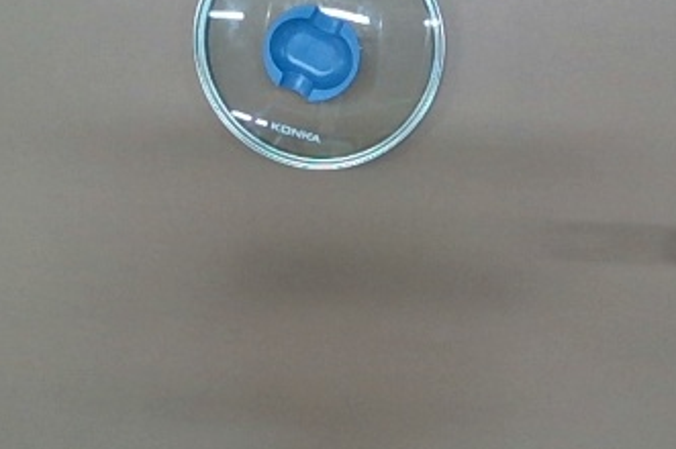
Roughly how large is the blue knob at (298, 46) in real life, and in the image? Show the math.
Actual span ≈ 6.5 cm
Opposite edges: (268, 31), (356, 75)
Span in pixels = √((356 − 268)² + (75 − 31)²) = 98 px
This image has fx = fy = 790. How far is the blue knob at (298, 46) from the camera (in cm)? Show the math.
Depth = focal length × actual span / span in pixels = 790 × 6.5 / 98 = 52.4 cm
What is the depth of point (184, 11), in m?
0.535
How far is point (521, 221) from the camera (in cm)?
57.9
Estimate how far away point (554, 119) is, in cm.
55.8
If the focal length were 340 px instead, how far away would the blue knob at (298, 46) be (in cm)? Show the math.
Depth = focal length × actual span / span in pixels = 340 × 6.5 / 98 = 22.6 cm
